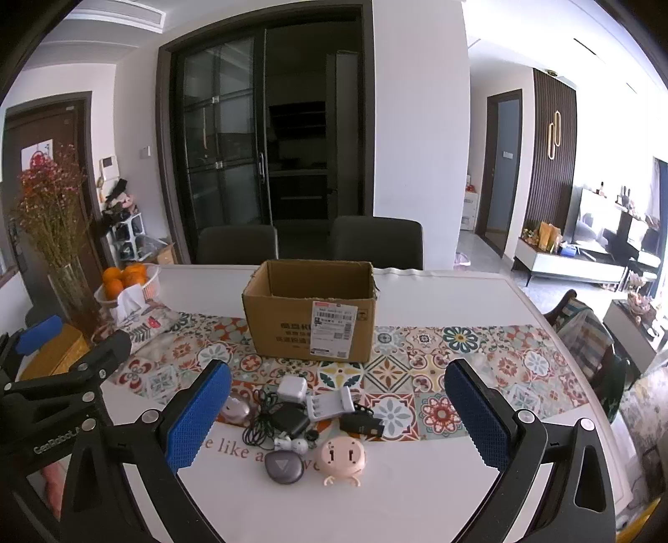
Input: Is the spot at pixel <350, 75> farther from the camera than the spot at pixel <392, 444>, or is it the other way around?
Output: spot at pixel <350, 75>
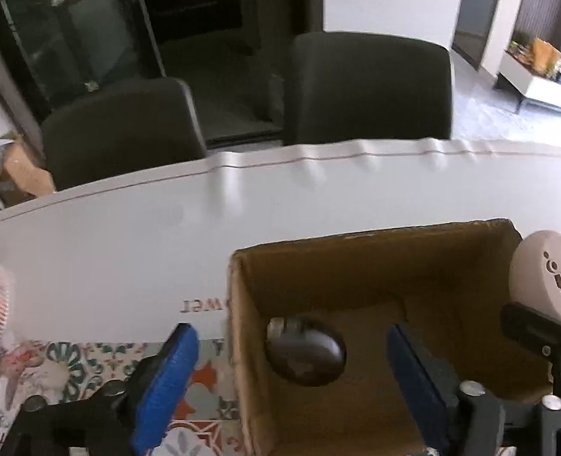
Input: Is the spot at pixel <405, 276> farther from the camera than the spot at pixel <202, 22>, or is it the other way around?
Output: spot at pixel <202, 22>
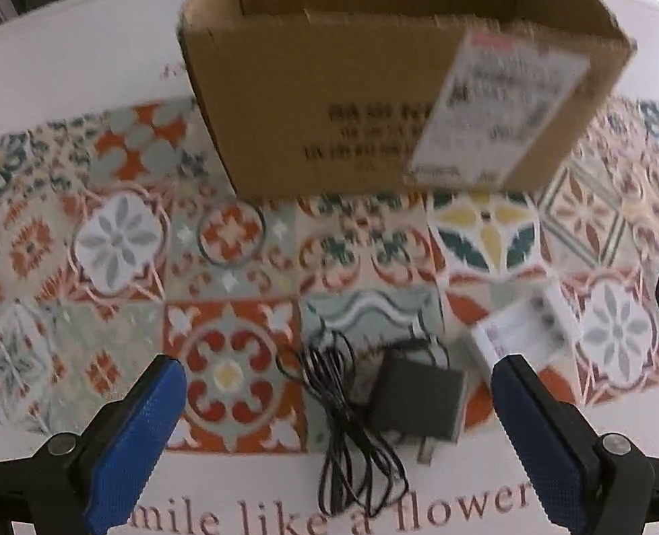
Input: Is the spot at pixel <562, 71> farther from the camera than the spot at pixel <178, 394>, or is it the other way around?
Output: spot at pixel <562, 71>
